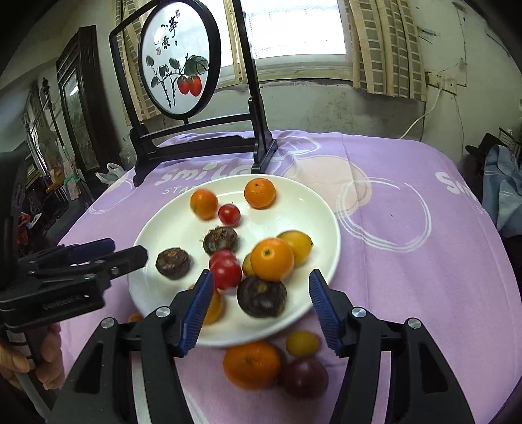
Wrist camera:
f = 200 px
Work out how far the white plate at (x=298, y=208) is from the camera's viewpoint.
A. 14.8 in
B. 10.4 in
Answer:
B. 10.4 in
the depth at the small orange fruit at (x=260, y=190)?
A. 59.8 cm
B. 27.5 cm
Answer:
B. 27.5 cm
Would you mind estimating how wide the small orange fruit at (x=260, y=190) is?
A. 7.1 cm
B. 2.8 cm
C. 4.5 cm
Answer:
C. 4.5 cm
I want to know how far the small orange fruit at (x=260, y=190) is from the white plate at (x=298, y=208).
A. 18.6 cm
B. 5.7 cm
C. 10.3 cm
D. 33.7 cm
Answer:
B. 5.7 cm
